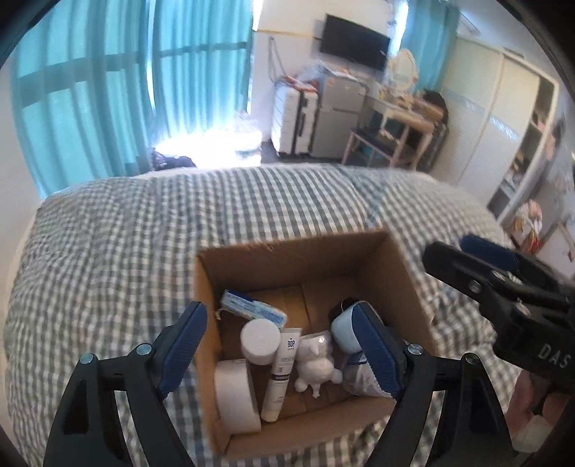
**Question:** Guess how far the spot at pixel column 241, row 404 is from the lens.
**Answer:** 15.4 cm

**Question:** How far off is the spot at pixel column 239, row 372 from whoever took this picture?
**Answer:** 17.6 cm

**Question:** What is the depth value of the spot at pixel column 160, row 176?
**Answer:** 44.2 cm

